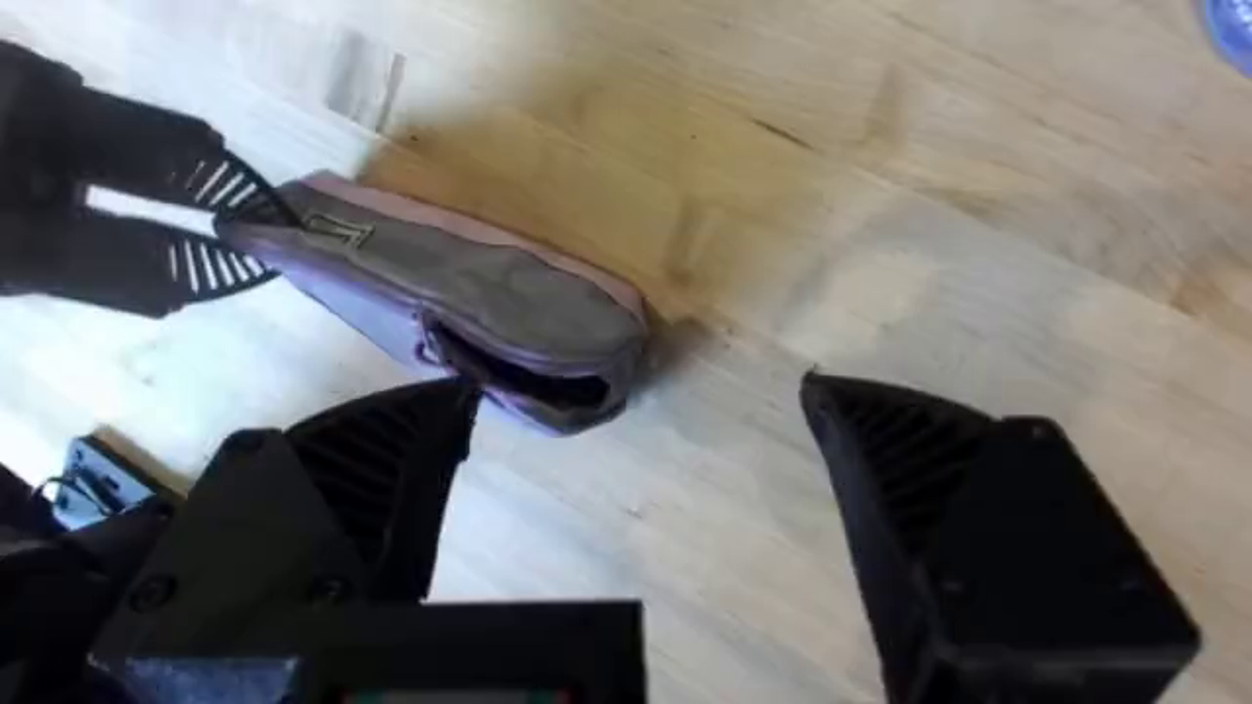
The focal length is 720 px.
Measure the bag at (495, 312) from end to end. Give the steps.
Actual span ≈ 18.0 cm
Edges: (304, 224), (638, 378)
Span in pixels = sqrt((638 - 304)^2 + (378 - 224)^2) = 368 px
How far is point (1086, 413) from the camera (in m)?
0.322
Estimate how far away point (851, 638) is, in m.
0.362
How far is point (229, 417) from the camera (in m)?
0.477
